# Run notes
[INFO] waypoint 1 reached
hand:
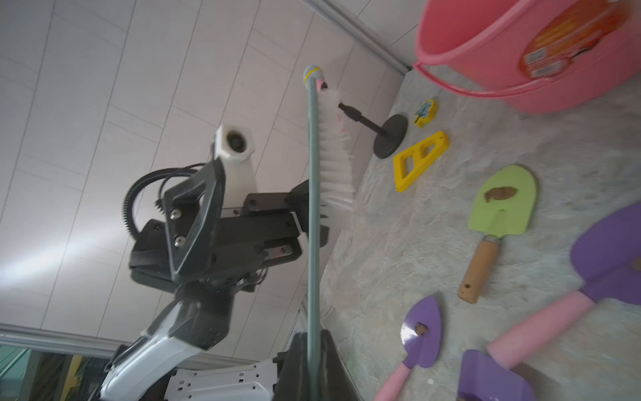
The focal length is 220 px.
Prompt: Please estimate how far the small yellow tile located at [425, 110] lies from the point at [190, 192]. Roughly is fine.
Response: About 522 mm, straight-line.

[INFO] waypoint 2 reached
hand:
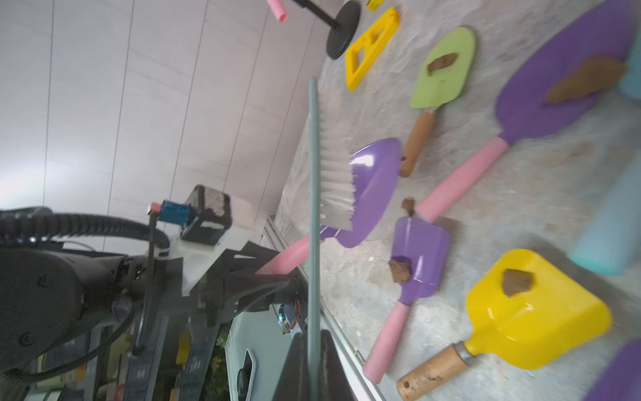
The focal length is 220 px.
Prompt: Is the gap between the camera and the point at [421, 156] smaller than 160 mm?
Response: No.

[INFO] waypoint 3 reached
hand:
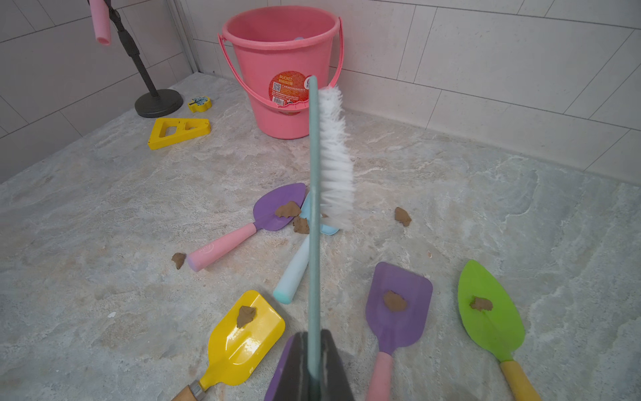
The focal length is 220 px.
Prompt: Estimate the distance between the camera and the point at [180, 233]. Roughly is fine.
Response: It's roughly 370 mm from the lens.

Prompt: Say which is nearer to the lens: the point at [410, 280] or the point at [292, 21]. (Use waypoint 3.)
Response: Closer: the point at [410, 280]

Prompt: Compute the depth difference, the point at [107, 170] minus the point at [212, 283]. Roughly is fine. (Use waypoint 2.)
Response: The point at [107, 170] is 346 mm farther back.

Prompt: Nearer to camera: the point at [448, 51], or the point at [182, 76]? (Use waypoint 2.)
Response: The point at [448, 51], it seems.

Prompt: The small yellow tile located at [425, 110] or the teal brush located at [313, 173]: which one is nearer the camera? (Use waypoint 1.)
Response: Should be the teal brush.

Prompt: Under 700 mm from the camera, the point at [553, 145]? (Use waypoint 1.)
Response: Yes.

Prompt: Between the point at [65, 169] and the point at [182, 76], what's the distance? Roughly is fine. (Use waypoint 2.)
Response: Looks like 348 mm.

